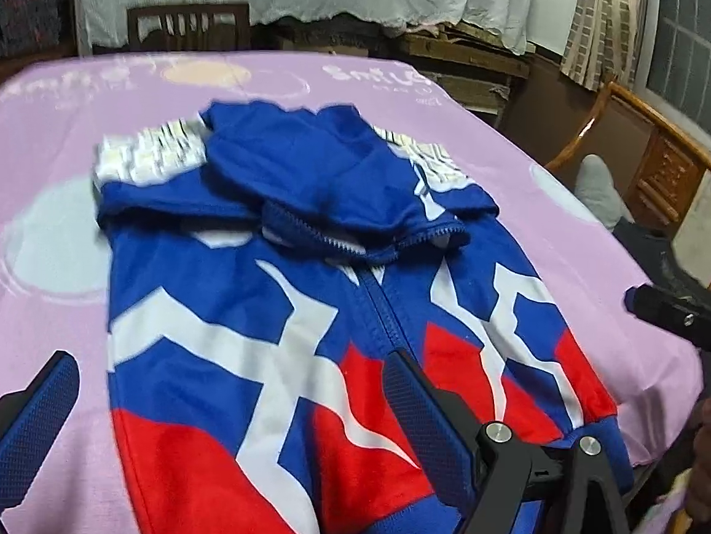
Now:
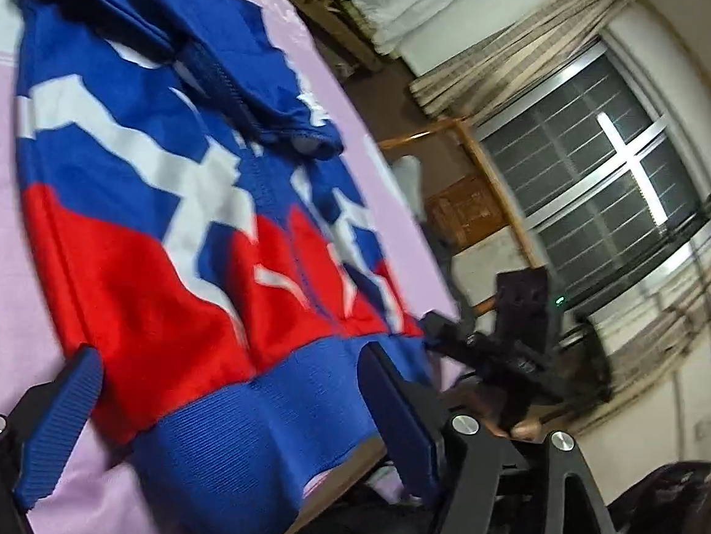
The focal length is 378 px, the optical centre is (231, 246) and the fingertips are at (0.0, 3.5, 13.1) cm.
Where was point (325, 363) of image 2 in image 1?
[420, 524]
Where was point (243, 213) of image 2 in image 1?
[324, 383]
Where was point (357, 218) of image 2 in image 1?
[530, 291]
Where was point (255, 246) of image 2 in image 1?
[342, 410]
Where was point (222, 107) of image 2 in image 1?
[319, 253]
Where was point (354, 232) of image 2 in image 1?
[516, 318]
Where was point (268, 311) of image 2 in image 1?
[360, 476]
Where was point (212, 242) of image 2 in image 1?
[300, 417]
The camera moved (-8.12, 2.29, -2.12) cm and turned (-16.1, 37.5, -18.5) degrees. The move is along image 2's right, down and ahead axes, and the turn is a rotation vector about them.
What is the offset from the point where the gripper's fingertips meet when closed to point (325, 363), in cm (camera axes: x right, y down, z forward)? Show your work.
Same point in image 1: (420, 524)
Lens distortion: too large to triangulate
Depth by eye: about 15.3 cm
Right of the camera: about 4.0 cm
Down from the camera: about 5.0 cm
From the fingertips = (right, down, depth) - fingertips = (4.0, 5.0, 15.3) - (0.0, 3.5, 13.1) = (4.0, 1.5, 2.2) cm
Between the fingers? no
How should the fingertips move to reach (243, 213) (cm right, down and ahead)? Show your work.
Same point in image 1: (324, 383)
Lens distortion: small
With the camera's turn undone = (324, 383) rotated by (16.1, -37.5, 18.5) degrees = (36, 257)
Disparity in x = 36 - 243 = -207 px
Pixels from centre = 36 - 231 = -195 px
Depth = (focal length * move right - pixels from centre * move ahead) / disparity = (378 * (-8.12) - (-195) * (-2.12)) / (-207) = (-3069.36 - 413.4) / (-207) = -3482.76 / (-207) = 16.8 cm
Right of the camera = (x - centre x) * depth / focal length = (243 - 231) * 16.8 / 378 = 0.5 cm
Down from the camera = (y - centre y) * depth / focal length = (213 - 246) * 16.8 / 378 = -1.5 cm
From the fingertips = (right, down, depth) - fingertips = (0.5, -1.5, 16.8) - (0.0, 3.5, 13.1) = (0.5, -5.0, 3.7) cm
Between the fingers? no
